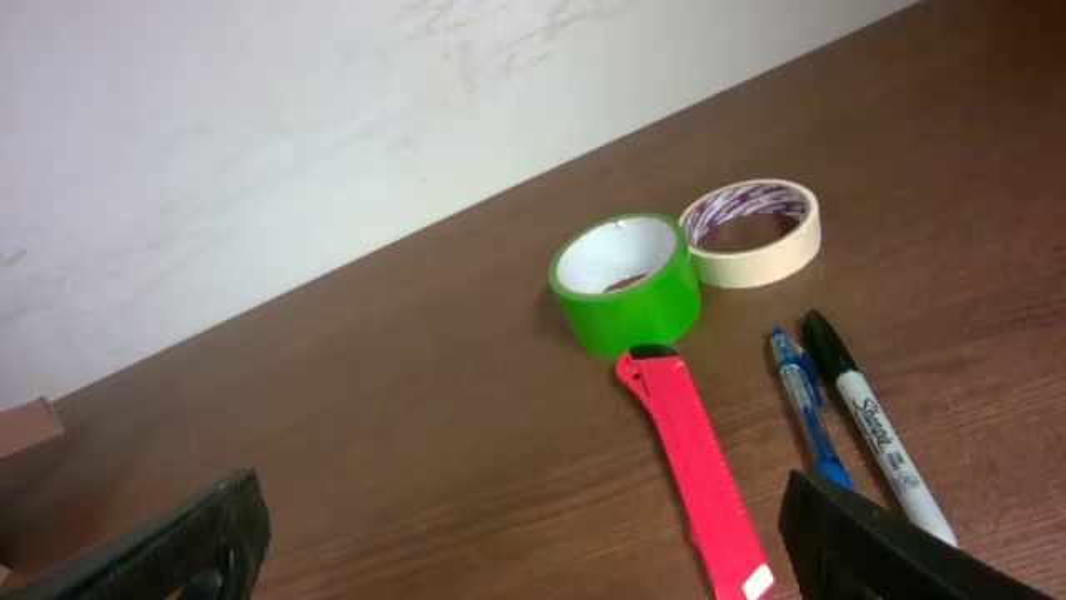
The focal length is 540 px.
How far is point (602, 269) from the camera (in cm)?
38.7
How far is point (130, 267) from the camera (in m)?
0.62
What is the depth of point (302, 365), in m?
0.50
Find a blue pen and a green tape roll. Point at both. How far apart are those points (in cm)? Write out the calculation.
Blue pen: at (793, 360), depth ≈ 27.9 cm
Green tape roll: at (630, 247), depth ≈ 37.7 cm
Gap in the image plane ≈ 9.5 cm
Depth gap = 37.7 - 27.9 = 9.8 cm
Distance = √(gap in the image plane² + depth gap²) = √(9.5² + 9.8²) = 13.6 cm
